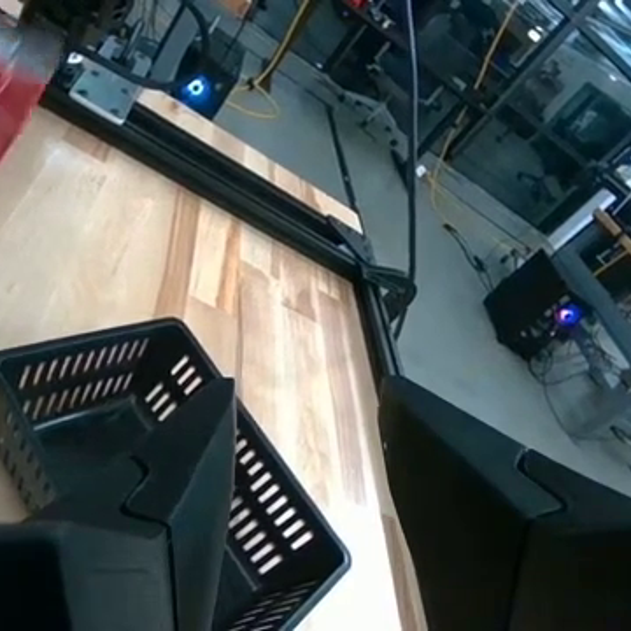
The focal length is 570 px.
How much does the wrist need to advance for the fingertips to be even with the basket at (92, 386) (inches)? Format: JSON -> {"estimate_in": 6.4}
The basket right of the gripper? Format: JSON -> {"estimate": false}
